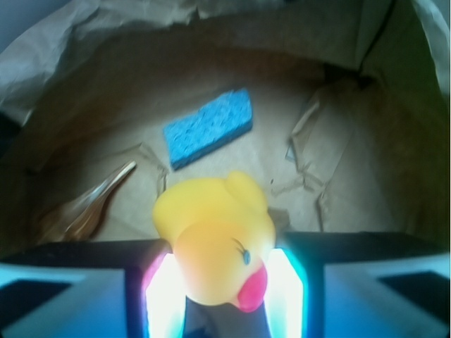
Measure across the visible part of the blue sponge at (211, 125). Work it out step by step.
Actual span ≈ 6.4 cm
Endpoints: (168, 149), (250, 104)
Span in the image = √((250 − 168)² + (149 − 104)²) = 94 px
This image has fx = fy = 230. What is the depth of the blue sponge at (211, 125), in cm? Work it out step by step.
Distance from the camera = focal length × actual span ÷ span in the image = 230 × 6.4 ÷ 94 = 15.7 cm
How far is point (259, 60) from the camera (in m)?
0.172
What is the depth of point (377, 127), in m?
0.166
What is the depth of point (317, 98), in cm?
17.6
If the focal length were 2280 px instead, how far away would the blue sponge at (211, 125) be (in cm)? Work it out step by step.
Distance from the camera = focal length × actual span ÷ span in the image = 2280 × 6.4 ÷ 94 = 155.2 cm
